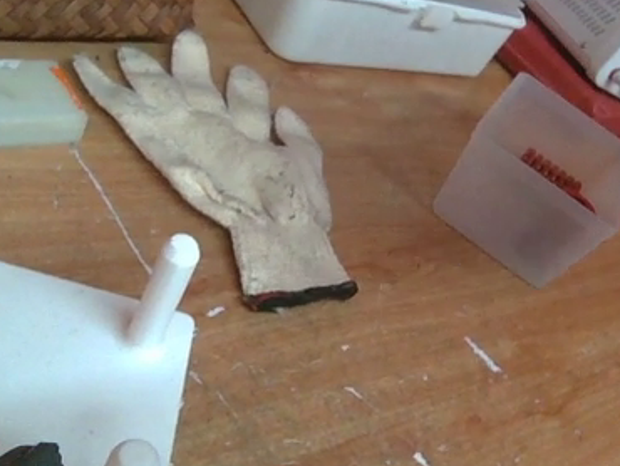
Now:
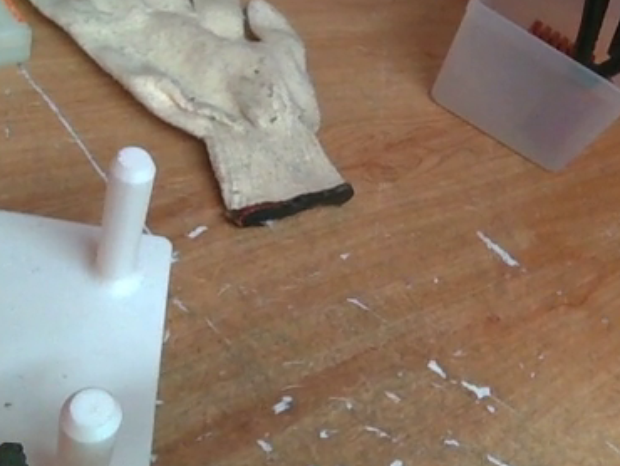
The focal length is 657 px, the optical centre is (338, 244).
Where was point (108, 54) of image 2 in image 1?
[151, 144]
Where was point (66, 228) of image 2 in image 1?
[104, 297]
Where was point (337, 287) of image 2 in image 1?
[336, 375]
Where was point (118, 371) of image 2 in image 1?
[138, 432]
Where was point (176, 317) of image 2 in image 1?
[191, 388]
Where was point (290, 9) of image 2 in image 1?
[312, 118]
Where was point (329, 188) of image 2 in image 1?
[336, 284]
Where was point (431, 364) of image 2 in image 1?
[416, 456]
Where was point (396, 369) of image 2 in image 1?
[384, 457]
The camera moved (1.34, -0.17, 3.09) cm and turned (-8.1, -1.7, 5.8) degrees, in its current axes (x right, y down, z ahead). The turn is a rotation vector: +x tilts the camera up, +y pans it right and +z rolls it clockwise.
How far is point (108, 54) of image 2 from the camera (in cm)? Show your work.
In image 1: (151, 144)
Lens distortion: small
With the camera's turn undone = (151, 144) rotated by (8.1, 1.7, -5.8) degrees = (153, 67)
Parallax in x = 153 − 108 = 45 px
Pixels from centre = 153 − 338 = -185 px
Depth = (focal length × move right − pixels from centre × move ahead) / parallax = (657 × 1.34 − (-185) × 3.09) / 45 = (880.38 − (-571.65)) / 45 = 1452.03 / 45 = 32.3 cm
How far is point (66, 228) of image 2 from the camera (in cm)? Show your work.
In image 1: (104, 297)
Lens distortion: small
With the camera's turn undone = (104, 297) rotated by (8.1, 1.7, -5.8) degrees = (128, 226)
Parallax in x = 128 − 66 = 62 px
Pixels from centre = 128 − 338 = -210 px
Depth = (focal length × move right − pixels from centre × move ahead) / parallax = (657 × 1.34 − (-210) × 3.09) / 62 = (880.38 − (-648.9)) / 62 = 1529.28 / 62 = 24.7 cm
